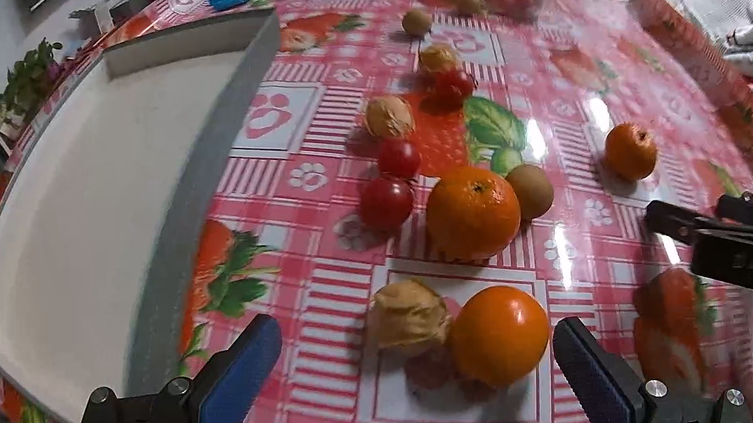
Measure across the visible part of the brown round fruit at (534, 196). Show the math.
Actual size ≈ 2.6 cm
Endpoints: (522, 164), (542, 215)
Size in pixels = sqrt((542 - 522)^2 + (215 - 164)^2) = 55 px
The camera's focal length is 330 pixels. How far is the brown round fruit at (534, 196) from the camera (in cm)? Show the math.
Distance = focal length * actual size / size in pixels = 330 * 2.6 / 55 = 15.6 cm
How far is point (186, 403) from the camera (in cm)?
5.6
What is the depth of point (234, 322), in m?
0.117
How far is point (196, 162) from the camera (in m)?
0.122
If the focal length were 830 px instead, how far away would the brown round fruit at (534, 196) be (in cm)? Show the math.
Distance = focal length * actual size / size in pixels = 830 * 2.6 / 55 = 39.2 cm
